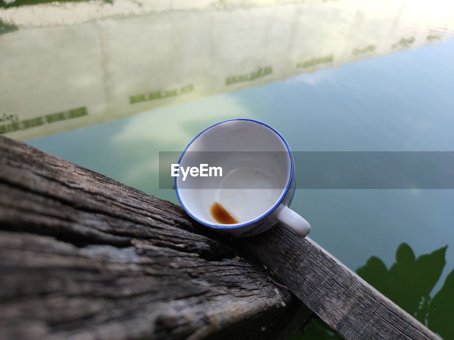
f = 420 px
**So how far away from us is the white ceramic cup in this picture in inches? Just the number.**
13.4

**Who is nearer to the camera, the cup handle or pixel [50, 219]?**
pixel [50, 219]

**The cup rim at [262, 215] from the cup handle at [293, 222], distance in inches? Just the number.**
0.8

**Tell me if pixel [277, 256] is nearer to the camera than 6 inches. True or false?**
False.

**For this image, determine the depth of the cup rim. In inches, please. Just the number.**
10.2

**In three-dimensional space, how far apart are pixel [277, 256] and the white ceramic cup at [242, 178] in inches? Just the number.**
3.3

